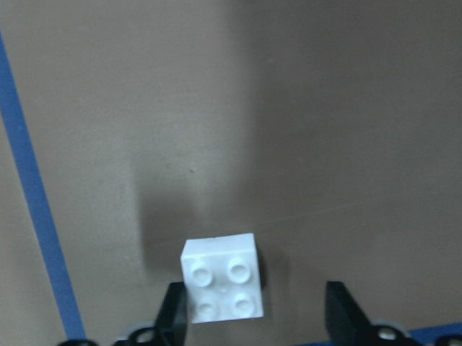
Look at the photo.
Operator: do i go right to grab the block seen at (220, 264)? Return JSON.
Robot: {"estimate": false}
